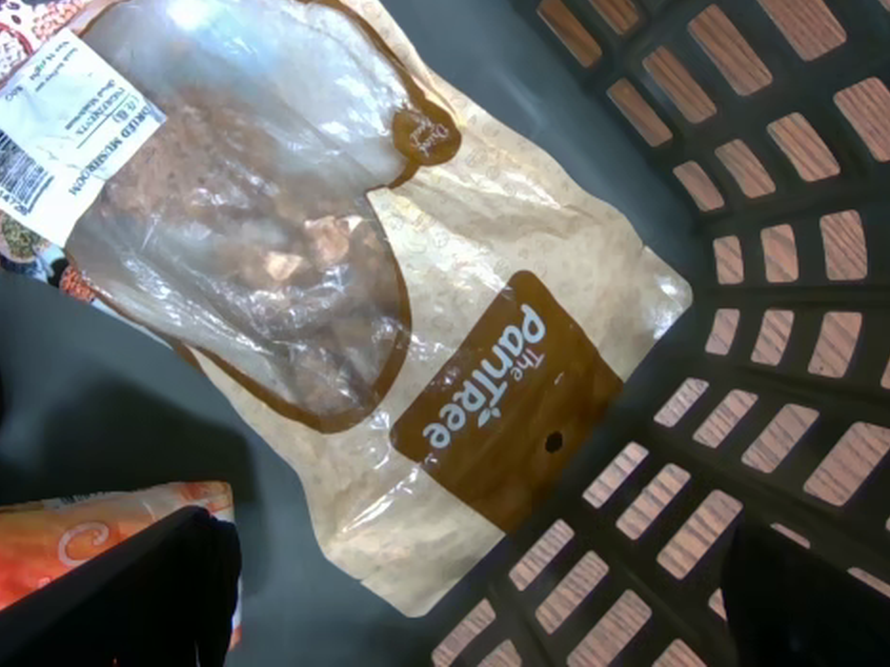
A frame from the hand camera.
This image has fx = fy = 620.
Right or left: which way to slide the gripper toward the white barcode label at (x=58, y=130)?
Left.

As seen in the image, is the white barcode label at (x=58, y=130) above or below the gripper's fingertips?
Above.

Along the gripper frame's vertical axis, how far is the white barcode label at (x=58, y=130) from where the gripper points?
0.047 meters up.

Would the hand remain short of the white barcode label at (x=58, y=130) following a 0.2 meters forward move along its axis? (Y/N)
N.

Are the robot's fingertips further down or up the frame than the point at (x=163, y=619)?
Up.

